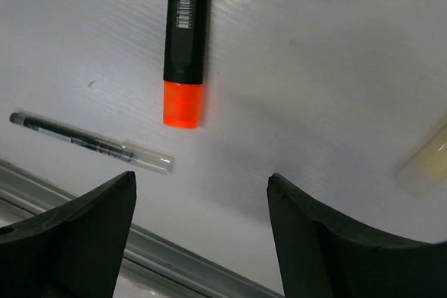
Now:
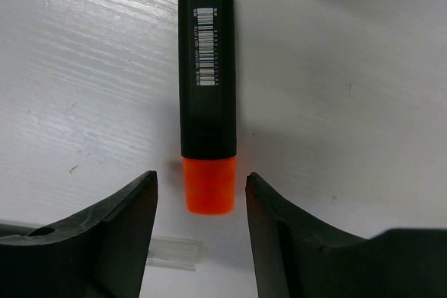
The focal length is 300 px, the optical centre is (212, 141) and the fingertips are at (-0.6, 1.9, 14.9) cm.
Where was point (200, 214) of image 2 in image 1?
[173, 126]
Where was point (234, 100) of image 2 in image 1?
[202, 42]
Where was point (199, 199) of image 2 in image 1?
[172, 114]
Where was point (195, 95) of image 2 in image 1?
[174, 35]
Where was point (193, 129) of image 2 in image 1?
[170, 59]
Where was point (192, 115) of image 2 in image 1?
[171, 48]
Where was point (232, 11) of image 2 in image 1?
out of view
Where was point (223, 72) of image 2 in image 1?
[195, 19]
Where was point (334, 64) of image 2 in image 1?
[282, 25]
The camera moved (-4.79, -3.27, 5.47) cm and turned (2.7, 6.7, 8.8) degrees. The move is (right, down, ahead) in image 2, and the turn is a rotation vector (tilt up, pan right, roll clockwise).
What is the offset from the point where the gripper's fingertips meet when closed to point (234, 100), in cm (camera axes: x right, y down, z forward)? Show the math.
Same point in image 1: (202, 42)
Lens distortion: small
Corrected for the turn = (202, 42) rotated by (-2.7, -6.7, -8.8) degrees = (153, 62)
Disparity in x = 153 − 234 = -81 px
Pixels from centre = 153 − 212 = -59 px
Depth = (focal length × move right − pixels from centre × move ahead) / disparity = (300 × (-4.79) − (-59) × 5.47) / (-81) = (-1437 − (-322.73)) / (-81) = -1114.27 / (-81) = 13.8 cm
Right of the camera = (x − centre x) × depth / focal length = (234 − 212) × 13.8 / 300 = 1.0 cm
Down from the camera = (y − centre y) × depth / focal length = (100 − 141) × 13.8 / 300 = -1.9 cm
From the fingertips = (right, down, depth) − fingertips = (1.0, -1.9, 13.8) − (-0.6, 1.9, 14.9) = (1.6, -3.8, -1.1) cm
Between the fingers? no
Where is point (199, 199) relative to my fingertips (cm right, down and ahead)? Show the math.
Same point in image 1: (172, 114)
Lens distortion: small
Corrected for the turn = (172, 114) rotated by (-2.7, -6.7, -8.8) degrees = (133, 137)
Disparity in x = 133 − 199 = -66 px
Pixels from centre = 133 − 212 = -79 px
Depth = (focal length × move right − pixels from centre × move ahead) / disparity = (300 × (-4.79) − (-79) × 5.47) / (-66) = (-1437 − (-432.13)) / (-66) = -1004.87 / (-66) = 15.2 cm
Right of the camera = (x − centre x) × depth / focal length = (199 − 212) × 15.2 / 300 = -0.7 cm
Down from the camera = (y − centre y) × depth / focal length = (199 − 141) × 15.2 / 300 = 2.9 cm
From the fingertips = (right, down, depth) − fingertips = (-0.7, 2.9, 15.2) − (-0.6, 1.9, 14.9) = (-0.1, 1.0, 0.3) cm
Between the fingers? yes
